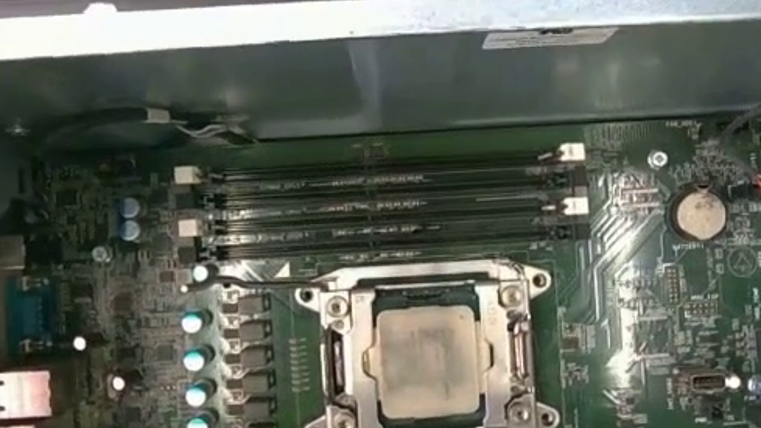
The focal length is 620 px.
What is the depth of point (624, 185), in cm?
25.1
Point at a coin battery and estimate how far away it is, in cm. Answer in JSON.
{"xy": [697, 214], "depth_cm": 24.5}
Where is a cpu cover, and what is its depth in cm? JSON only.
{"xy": [341, 369], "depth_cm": 24.3}
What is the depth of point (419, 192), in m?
0.248
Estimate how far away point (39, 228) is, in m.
0.241
